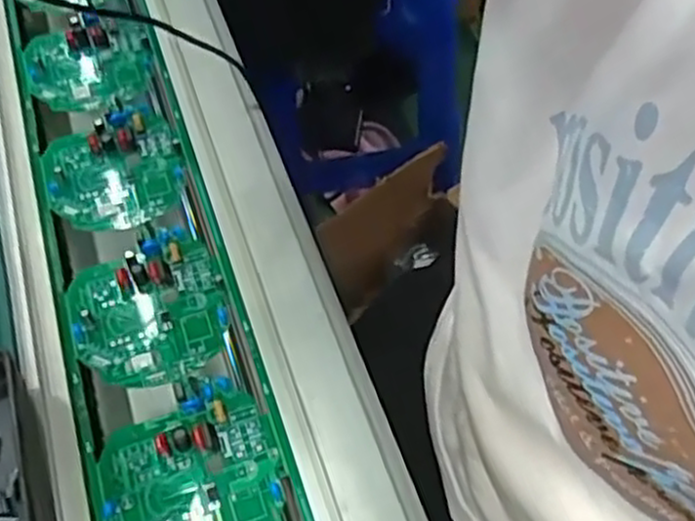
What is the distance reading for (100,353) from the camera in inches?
16.06

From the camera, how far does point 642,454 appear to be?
29.0 cm

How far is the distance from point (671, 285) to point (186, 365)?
253 millimetres

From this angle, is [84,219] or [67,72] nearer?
[84,219]

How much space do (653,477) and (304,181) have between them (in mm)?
940

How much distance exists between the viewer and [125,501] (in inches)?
14.25

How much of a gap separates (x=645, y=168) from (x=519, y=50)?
0.086m

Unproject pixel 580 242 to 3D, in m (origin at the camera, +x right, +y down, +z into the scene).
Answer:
(0.089, -0.007, 0.283)

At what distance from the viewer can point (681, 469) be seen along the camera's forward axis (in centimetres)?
27.2

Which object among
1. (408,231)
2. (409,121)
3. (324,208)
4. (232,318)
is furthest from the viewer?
(409,121)

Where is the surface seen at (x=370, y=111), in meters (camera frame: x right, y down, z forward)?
(0.044, -0.287, 1.447)

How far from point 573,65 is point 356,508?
8.53 inches

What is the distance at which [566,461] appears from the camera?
359 mm

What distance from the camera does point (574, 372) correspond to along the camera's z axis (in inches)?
12.46

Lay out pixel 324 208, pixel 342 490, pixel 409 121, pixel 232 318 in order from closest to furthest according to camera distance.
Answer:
pixel 342 490
pixel 232 318
pixel 324 208
pixel 409 121

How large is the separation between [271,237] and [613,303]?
0.762ft

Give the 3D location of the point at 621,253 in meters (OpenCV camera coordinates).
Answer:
(0.098, -0.003, 0.263)

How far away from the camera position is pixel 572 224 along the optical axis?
11.25 inches

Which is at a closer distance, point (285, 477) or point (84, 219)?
point (285, 477)

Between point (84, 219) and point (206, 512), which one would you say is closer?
point (206, 512)

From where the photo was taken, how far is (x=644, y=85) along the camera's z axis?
0.796ft

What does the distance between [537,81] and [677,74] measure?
0.268 ft

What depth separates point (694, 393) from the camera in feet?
0.837
